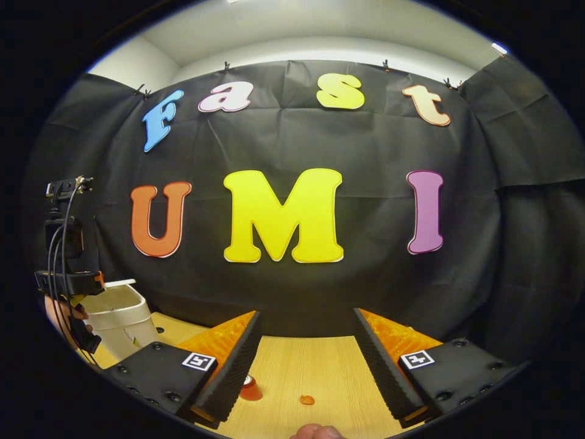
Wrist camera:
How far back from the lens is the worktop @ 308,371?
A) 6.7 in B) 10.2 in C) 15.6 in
C
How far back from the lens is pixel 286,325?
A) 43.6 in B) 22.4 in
B
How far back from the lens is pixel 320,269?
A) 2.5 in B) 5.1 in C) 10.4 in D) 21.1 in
D
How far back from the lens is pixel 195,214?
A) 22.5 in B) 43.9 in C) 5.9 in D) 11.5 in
A
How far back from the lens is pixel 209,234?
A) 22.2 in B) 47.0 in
A
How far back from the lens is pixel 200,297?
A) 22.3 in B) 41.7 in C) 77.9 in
A
